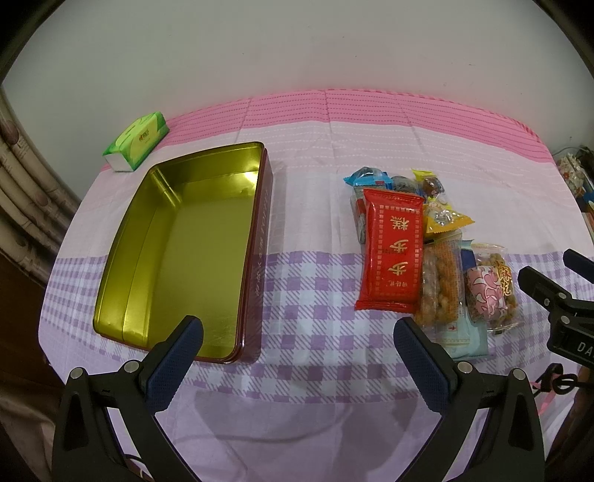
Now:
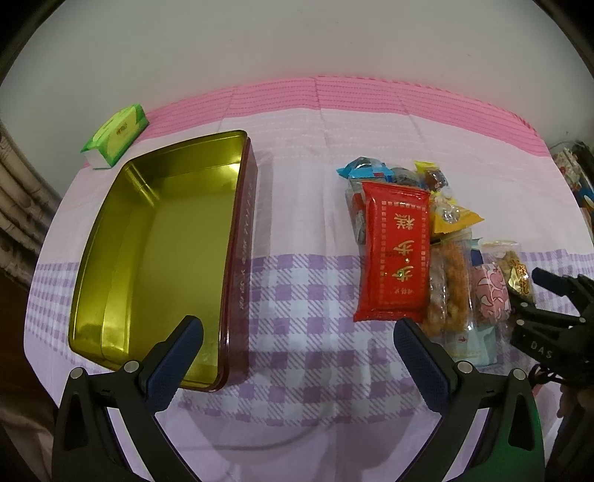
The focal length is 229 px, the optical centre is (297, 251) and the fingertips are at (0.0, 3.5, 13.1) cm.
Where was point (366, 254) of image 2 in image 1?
[366, 252]
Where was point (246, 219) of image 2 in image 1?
[263, 220]
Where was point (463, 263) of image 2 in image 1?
[452, 260]
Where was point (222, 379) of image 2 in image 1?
[236, 355]
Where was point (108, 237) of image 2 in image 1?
[132, 234]
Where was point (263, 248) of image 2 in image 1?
[276, 246]
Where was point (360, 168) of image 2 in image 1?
[363, 176]
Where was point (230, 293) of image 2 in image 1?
[248, 284]
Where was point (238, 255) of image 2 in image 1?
[256, 252]
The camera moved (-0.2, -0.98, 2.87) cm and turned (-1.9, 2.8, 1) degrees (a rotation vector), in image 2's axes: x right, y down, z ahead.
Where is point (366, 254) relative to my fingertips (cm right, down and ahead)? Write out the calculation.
Same point in image 1: (366, 252)
Lens distortion: small
Without the rotation = (366, 252) rotated by (1.9, -2.8, -1) degrees = (354, 243)
Parallax in x = 354 - 366 = -12 px
Pixels from centre = 354 - 297 = 57 px
Depth = (focal length * move right - pixels from centre * move ahead) / parallax = (229 * (-0.2) - 57 * 2.87) / (-12) = (-45.8 - 163.59) / (-12) = -209.39 / (-12) = 17.4 cm
Right of the camera = (x - centre x) * depth / focal length = (366 - 297) * 17.4 / 229 = 5.2 cm
Down from the camera = (y - centre y) * depth / focal length = (254 - 251) * 17.4 / 229 = 0.2 cm
From the fingertips = (right, down, depth) - fingertips = (5.2, 0.2, 17.4) - (0.0, 3.5, 13.1) = (5.2, -3.3, 4.3) cm
Between the fingers? no
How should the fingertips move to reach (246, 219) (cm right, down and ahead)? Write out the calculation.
Same point in image 1: (263, 220)
Lens distortion: small
Without the rotation = (263, 220) rotated by (1.9, -2.8, -1) degrees = (251, 213)
Parallax in y = 213 - 219 = -6 px, too small to triangulate
Depth ~ 19.1 cm
Right of the camera = (x - centre x) * depth / focal length = (246 - 297) * 19.1 / 229 = -4.3 cm
Down from the camera = (y - centre y) * depth / focal length = (219 - 251) * 19.1 / 229 = -2.7 cm
From the fingertips = (right, down, depth) - fingertips = (-4.3, -2.7, 19.1) - (0.0, 3.5, 13.1) = (-4.3, -6.2, 6.0) cm
Between the fingers? no
